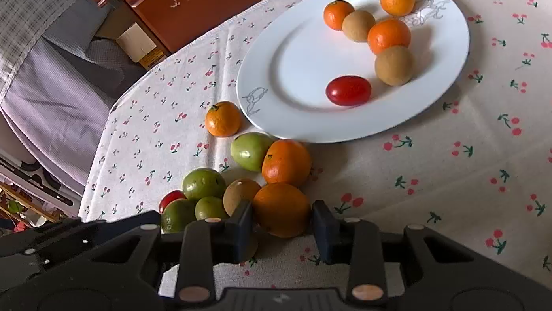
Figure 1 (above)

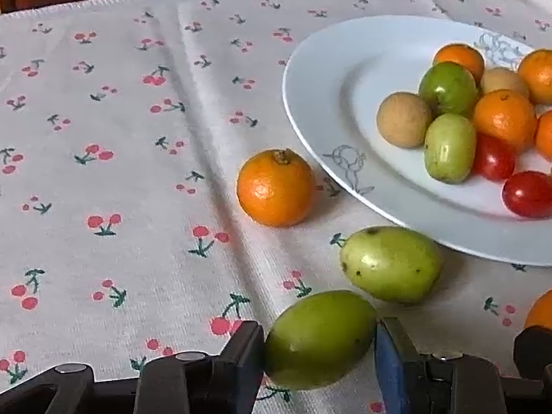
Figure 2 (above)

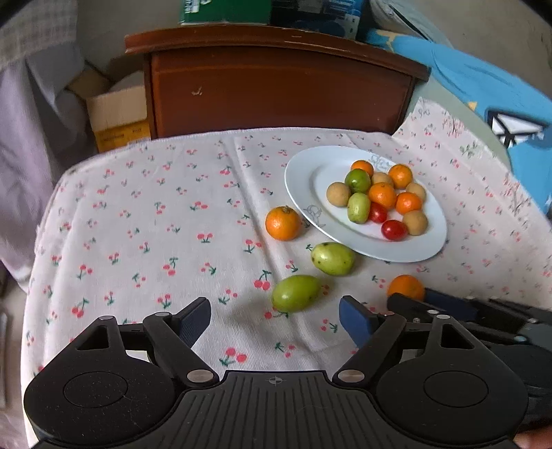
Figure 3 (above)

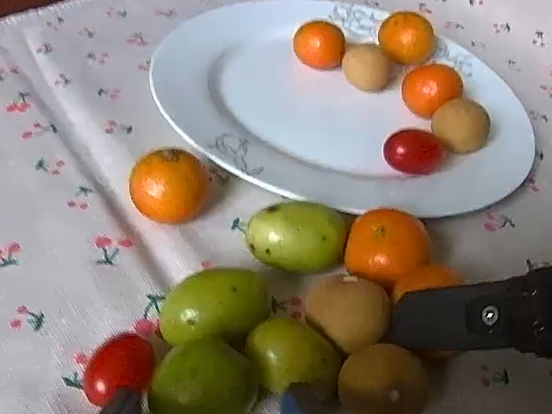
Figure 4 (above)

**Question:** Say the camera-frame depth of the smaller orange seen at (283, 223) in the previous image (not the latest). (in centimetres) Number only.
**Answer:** 22.1

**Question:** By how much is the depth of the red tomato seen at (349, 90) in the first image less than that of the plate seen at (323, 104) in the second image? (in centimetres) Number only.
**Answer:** 7.5

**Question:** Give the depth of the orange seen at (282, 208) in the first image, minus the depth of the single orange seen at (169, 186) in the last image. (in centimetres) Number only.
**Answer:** -8.5

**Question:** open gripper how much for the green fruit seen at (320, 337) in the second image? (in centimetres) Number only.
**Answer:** 2.4

